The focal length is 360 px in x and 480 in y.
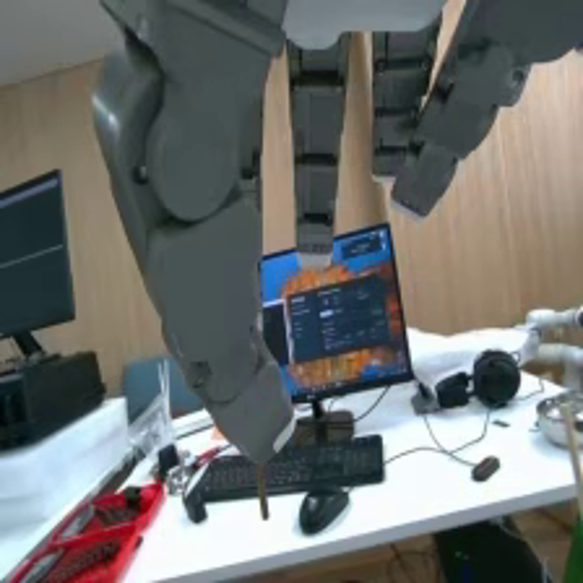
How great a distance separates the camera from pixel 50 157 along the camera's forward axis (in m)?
2.533

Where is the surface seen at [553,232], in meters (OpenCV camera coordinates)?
(1.770, -0.297, 2.429)

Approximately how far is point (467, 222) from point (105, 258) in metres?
2.540

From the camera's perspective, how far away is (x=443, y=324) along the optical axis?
2.421 meters

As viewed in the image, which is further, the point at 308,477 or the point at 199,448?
the point at 199,448

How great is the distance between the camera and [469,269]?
2.419 meters

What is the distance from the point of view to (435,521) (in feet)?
1.917

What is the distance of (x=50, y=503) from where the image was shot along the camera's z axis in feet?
2.897

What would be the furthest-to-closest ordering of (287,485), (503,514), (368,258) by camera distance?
1. (368,258)
2. (287,485)
3. (503,514)

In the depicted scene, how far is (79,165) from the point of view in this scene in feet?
8.333

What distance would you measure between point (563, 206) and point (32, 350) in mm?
3028

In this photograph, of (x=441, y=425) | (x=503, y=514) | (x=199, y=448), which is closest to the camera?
(x=503, y=514)

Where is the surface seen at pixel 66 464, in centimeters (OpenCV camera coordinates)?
(-61.2, 35.1, 94.4)

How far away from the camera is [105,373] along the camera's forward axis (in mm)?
2537

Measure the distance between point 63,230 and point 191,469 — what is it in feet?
1.999

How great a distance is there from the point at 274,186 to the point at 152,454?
178.7 centimetres

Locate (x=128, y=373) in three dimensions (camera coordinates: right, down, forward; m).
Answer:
(-1.137, 0.428, 2.424)

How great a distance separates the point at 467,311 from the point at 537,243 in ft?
1.976

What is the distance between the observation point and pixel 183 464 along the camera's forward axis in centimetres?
97.1

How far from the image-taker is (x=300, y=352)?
0.971m

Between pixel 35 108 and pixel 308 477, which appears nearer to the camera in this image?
pixel 308 477

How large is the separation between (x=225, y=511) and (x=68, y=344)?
7.592 feet

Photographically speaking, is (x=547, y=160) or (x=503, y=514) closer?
(x=503, y=514)
